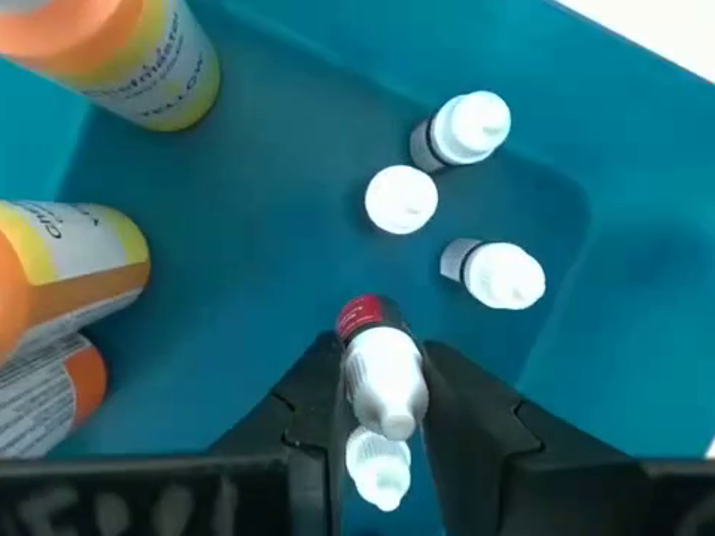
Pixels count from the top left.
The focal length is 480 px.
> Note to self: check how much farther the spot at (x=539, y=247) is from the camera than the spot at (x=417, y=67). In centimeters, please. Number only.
2.3
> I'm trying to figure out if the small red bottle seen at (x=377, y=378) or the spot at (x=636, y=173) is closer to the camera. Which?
small red bottle seen at (x=377, y=378)
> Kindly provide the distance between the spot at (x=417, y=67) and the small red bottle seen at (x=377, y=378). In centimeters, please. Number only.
9.8
